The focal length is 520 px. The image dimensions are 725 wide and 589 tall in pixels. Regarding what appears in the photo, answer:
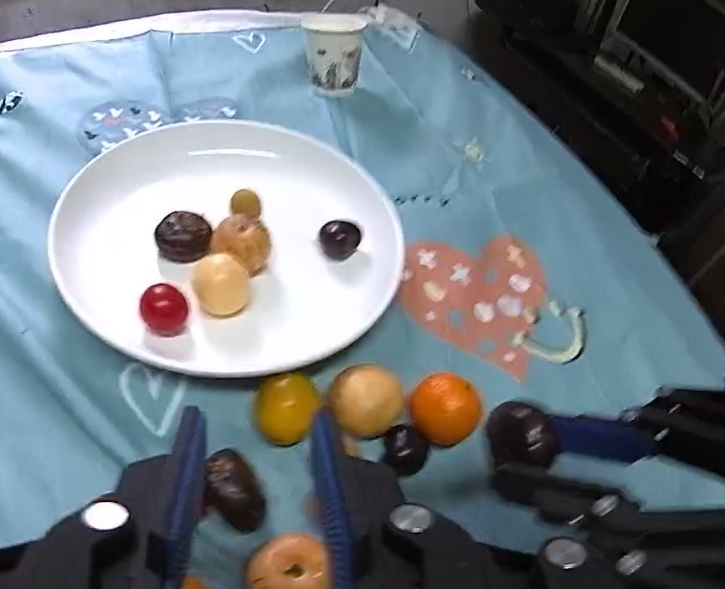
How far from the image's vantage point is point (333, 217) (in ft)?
1.359

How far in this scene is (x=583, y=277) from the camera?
1.479 ft

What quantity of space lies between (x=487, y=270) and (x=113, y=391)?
30.6 centimetres

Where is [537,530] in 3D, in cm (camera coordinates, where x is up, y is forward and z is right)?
(-15.0, 29.7, 12.0)

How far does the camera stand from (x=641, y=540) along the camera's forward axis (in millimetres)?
133

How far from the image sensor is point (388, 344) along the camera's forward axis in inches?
14.02

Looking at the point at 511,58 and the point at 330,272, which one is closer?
the point at 330,272

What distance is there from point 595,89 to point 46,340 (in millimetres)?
1158

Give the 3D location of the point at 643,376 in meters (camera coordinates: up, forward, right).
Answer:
(-0.069, 0.397, 0.248)

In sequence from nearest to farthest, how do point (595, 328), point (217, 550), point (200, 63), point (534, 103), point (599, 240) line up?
point (217, 550)
point (595, 328)
point (599, 240)
point (200, 63)
point (534, 103)

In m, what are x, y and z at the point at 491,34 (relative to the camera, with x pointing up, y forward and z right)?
(0.740, 1.334, 0.408)

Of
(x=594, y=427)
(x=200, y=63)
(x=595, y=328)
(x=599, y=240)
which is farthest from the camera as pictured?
(x=200, y=63)

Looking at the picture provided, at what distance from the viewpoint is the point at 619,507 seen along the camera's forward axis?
0.490 feet

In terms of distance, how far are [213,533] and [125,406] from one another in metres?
0.095

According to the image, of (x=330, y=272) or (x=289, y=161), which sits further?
(x=289, y=161)

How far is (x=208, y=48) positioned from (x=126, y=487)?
0.611 m

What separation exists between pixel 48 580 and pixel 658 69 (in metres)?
1.681

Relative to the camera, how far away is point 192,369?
27.0 centimetres

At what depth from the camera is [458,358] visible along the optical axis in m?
0.366

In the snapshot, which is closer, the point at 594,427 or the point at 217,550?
the point at 594,427

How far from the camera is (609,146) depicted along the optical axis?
105.3cm

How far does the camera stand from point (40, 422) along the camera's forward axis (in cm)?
25.6

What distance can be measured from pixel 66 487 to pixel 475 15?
60.32 inches
